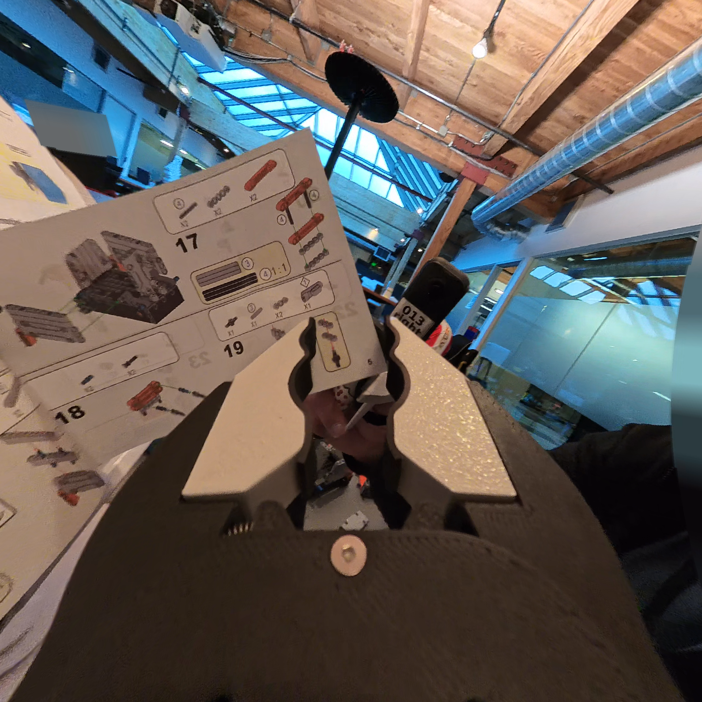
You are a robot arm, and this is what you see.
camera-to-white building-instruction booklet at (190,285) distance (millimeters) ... 143
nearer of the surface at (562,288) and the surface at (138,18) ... surface at (562,288)
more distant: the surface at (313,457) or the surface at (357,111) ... surface at (357,111)
